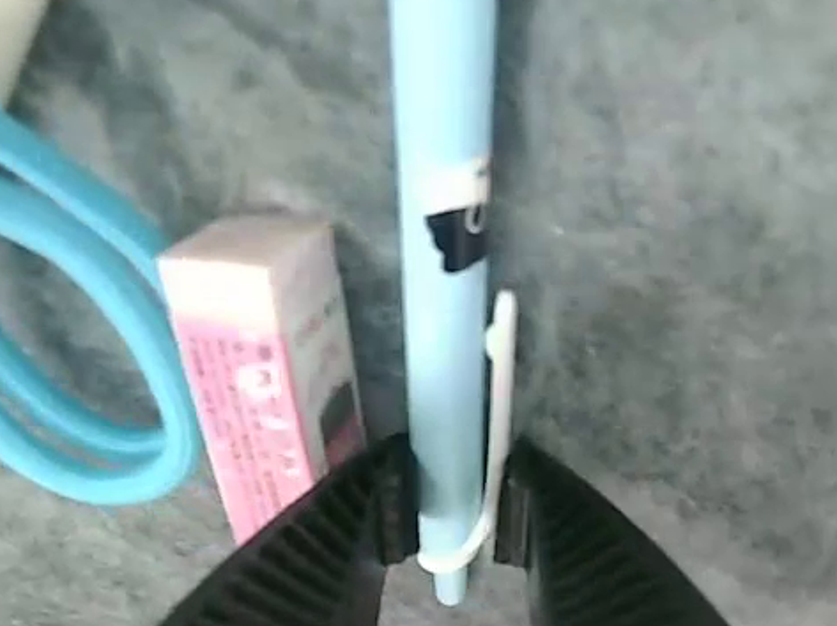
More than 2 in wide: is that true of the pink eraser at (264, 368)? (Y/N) N
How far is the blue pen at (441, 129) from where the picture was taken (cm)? 8.4
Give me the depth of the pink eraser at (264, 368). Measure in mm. 98
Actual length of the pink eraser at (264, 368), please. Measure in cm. 3.8
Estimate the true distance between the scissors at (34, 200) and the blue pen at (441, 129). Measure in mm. 50
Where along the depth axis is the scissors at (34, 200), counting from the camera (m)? 0.095
